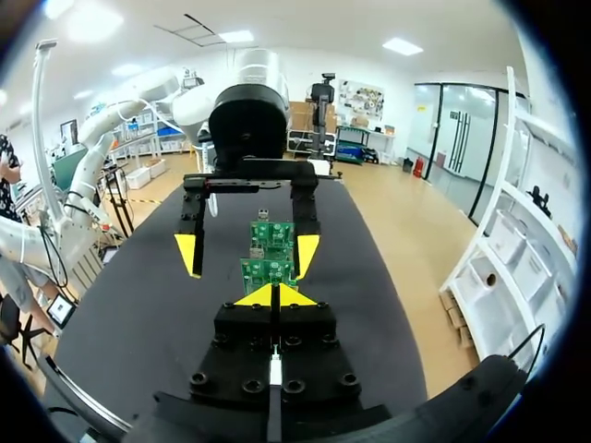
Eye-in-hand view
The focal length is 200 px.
Which is the closer of the two, pixel [423, 247] or pixel [376, 117]? pixel [423, 247]
Along the viewing direction, how far away is pixel [138, 175]? ~2.52 m
I want the depth gap: how far behind pixel [264, 57] is pixel [212, 294]? ~0.09 m
Which is farther away in this picture, pixel [431, 125] or pixel [160, 157]? pixel [160, 157]
Could you tell me how far apart pixel [423, 247] and pixel [138, 175] really are? ~4.03 m
